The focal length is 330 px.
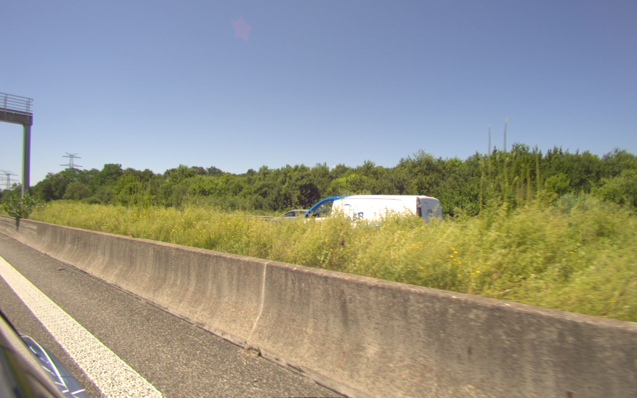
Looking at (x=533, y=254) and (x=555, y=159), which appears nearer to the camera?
(x=533, y=254)

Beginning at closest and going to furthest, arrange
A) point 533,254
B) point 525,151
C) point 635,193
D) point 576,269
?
point 576,269 < point 533,254 < point 635,193 < point 525,151

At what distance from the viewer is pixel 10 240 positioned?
13.2m

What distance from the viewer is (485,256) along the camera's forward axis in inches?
121

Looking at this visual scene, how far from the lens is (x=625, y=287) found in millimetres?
1965

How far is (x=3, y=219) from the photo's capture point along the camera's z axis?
16938 mm

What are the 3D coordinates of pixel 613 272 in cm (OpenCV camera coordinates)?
(215, 52, 238)

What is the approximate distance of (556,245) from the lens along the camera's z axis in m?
2.81

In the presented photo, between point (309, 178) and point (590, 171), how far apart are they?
166ft

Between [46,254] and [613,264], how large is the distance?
11.9 meters

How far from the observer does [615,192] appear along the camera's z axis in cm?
3233

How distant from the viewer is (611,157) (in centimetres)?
4900

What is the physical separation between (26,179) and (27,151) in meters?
1.82

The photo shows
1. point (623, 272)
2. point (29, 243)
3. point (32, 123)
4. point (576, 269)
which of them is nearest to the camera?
point (623, 272)

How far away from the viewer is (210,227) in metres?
6.13

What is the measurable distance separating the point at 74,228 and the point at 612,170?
196 ft

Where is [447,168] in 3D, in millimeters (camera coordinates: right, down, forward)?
(23630, -5096, 58396)

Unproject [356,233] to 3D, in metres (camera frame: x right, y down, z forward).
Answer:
(0.53, 0.42, 4.01)

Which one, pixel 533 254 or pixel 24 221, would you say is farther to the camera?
pixel 24 221

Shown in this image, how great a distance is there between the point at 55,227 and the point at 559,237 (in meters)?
11.7

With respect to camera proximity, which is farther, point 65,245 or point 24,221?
point 24,221

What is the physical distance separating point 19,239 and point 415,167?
55.7 m

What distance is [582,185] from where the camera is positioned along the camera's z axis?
44420 millimetres
